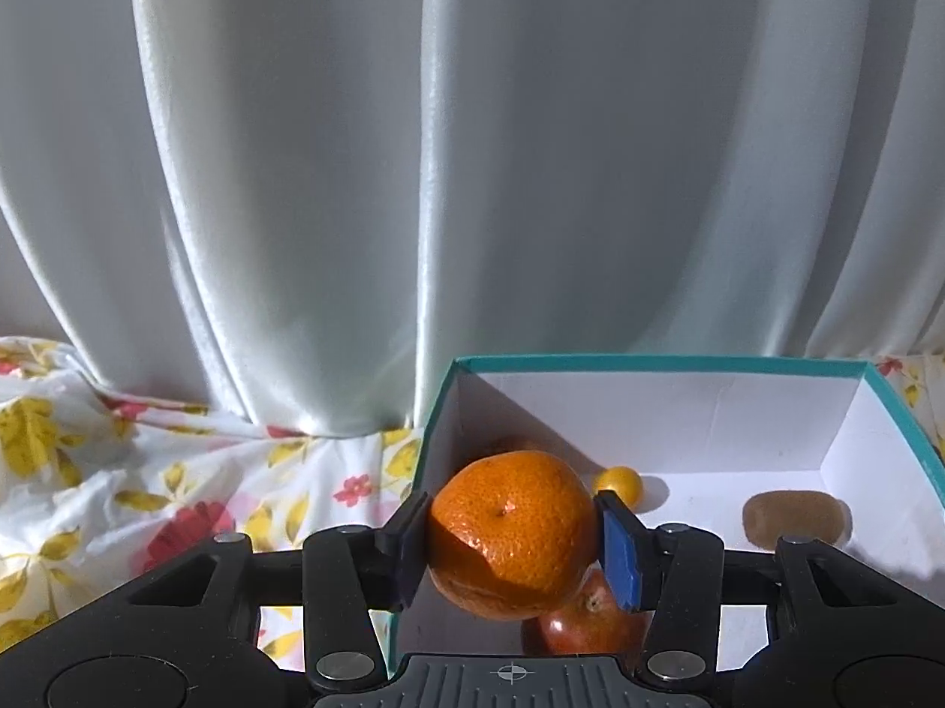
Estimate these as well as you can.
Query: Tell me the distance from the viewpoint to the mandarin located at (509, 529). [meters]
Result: 0.12
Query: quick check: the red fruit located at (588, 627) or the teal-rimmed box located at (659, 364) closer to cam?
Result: red fruit
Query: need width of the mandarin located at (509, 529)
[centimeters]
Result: 4
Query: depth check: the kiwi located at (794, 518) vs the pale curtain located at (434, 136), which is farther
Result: kiwi
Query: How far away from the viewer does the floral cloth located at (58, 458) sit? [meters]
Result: 0.32
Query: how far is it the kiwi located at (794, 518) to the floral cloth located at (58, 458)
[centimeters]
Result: 54
